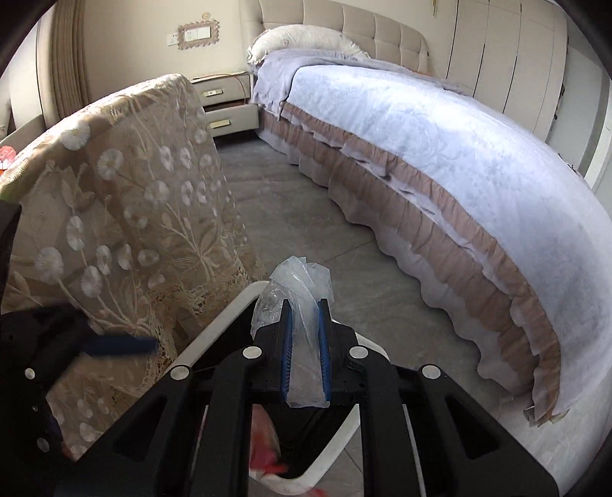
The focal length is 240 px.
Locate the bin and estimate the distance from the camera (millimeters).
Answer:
(232,307), 277 millimeters

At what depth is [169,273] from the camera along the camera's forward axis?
0.23 metres

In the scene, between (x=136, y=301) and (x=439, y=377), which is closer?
(x=439, y=377)

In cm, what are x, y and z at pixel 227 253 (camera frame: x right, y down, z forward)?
(-9.8, 0.3, 28.1)

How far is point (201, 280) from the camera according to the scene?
0.25 metres

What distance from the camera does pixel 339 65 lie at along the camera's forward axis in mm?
833

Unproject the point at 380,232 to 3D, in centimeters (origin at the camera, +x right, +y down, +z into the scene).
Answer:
(23.4, -5.8, 71.2)

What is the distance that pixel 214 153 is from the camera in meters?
0.37

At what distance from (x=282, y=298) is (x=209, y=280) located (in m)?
0.18

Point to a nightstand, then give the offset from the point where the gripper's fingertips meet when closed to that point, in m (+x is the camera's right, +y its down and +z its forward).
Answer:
[226,103], offset (-0.460, -0.888, 0.977)

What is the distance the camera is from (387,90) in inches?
19.14

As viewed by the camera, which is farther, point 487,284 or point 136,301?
point 487,284

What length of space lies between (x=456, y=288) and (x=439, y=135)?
0.36m

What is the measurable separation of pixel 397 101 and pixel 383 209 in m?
0.32

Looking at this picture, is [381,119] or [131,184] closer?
[131,184]

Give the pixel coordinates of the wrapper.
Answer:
(263,432)

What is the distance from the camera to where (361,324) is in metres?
0.58

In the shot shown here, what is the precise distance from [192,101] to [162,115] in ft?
0.40

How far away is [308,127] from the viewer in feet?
2.67

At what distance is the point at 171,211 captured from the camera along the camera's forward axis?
0.18 meters
